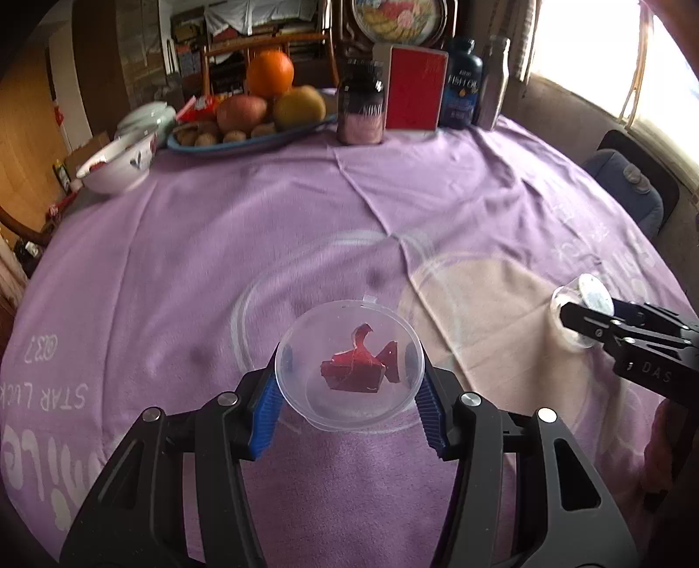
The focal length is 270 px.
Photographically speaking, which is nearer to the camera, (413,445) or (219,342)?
(413,445)

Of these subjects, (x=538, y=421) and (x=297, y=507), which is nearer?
(x=538, y=421)

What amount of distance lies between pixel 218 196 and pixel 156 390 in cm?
19.5

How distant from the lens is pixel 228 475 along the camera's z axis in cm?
4.5

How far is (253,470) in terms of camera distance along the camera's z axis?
0.334ft

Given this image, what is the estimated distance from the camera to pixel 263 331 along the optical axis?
149 mm

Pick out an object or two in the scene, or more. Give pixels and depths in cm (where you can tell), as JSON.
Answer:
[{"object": "fruit tray", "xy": [248, 130], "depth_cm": 31.3}, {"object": "white bowl", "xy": [119, 164]}, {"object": "red box", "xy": [415, 89], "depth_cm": 32.2}, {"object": "chair", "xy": [629, 187]}, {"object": "dark jar", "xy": [362, 107], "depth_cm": 27.9}, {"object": "purple cloth", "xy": [218, 244], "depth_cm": 19.8}]

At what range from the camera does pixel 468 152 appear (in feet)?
1.12

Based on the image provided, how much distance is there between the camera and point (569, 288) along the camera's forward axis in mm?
181

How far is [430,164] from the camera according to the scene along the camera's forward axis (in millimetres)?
299

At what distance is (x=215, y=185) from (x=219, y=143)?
0.358 ft

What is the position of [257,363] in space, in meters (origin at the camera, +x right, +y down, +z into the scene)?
(-0.051, 0.046, 0.138)

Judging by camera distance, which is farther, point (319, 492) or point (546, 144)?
point (546, 144)

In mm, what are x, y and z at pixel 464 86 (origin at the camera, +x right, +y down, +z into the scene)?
(192, -325, 338)

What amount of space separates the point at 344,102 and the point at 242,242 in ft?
0.73

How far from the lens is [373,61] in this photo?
247mm

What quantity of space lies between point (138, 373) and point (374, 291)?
168 millimetres

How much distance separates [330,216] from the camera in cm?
22.3
